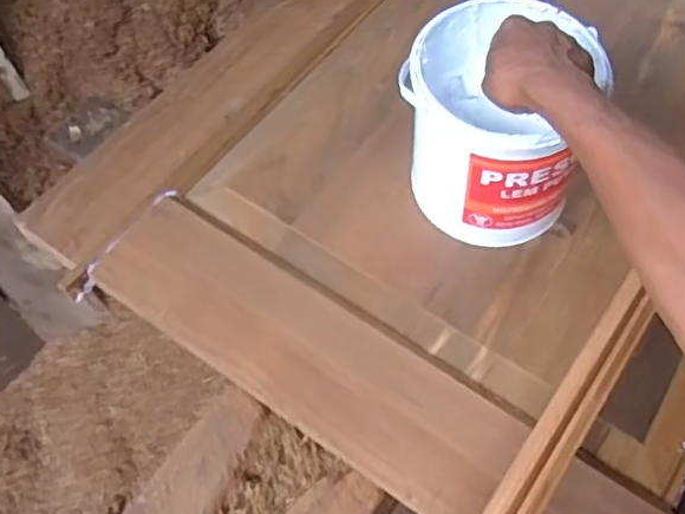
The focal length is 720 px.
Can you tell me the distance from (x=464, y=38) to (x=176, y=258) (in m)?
0.365

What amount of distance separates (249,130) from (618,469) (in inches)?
20.73

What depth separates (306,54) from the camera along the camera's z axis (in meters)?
0.885

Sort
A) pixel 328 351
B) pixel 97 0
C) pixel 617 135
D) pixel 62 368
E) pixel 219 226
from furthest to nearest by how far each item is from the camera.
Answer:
pixel 62 368 → pixel 97 0 → pixel 219 226 → pixel 328 351 → pixel 617 135

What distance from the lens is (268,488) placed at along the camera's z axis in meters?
0.703

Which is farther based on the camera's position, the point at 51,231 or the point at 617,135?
the point at 51,231

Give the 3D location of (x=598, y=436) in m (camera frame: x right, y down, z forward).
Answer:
(0.237, 0.163, 0.665)

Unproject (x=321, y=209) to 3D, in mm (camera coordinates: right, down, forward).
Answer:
(-19, -53, 793)

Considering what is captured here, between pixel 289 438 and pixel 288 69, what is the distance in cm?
42.8

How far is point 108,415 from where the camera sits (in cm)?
132.4

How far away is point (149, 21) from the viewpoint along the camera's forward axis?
4.004ft

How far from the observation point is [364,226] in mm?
780

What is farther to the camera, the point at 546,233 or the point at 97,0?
the point at 97,0

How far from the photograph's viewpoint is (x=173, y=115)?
33.58 inches

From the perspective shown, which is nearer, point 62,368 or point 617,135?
point 617,135

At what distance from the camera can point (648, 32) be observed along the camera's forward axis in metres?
0.872

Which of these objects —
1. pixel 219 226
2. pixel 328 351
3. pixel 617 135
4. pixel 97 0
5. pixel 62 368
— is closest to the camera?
pixel 617 135

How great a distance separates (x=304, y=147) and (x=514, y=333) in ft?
1.034

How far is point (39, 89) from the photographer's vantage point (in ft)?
3.770

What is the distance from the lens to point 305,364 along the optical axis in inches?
27.62

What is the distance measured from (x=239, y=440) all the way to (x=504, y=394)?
25.1 centimetres

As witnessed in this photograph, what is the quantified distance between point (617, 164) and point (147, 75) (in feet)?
3.162

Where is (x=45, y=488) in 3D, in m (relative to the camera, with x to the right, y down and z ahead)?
(-0.480, 0.372, 1.331)
